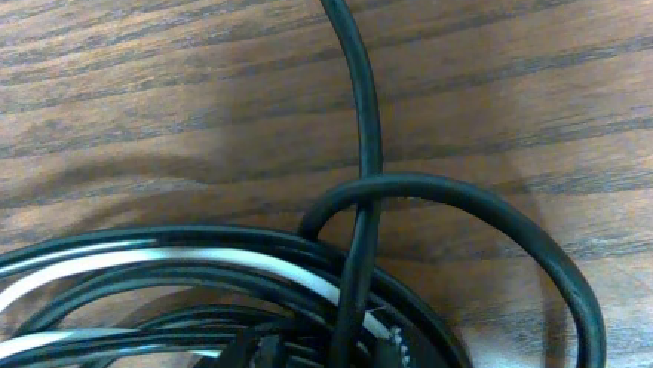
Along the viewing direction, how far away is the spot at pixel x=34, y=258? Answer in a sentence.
The z-distance from the camera to the spot at pixel x=34, y=258 is 11.2 centimeters.
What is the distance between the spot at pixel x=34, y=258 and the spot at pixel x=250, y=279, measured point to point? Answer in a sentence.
Measured point to point, the spot at pixel x=34, y=258 and the spot at pixel x=250, y=279 are 5.3 centimeters apart.
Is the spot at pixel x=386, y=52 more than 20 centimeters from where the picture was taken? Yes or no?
No
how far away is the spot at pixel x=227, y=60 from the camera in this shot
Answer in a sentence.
Looking through the camera, the spot at pixel x=227, y=60 is about 11.1 centimeters away.
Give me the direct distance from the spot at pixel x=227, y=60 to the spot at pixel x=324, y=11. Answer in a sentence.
A string stretched from the spot at pixel x=227, y=60 to the spot at pixel x=324, y=11 would measure 2.5 centimeters.
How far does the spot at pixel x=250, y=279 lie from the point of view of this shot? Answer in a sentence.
From where the picture was taken, the spot at pixel x=250, y=279 is about 10.3 centimeters away.
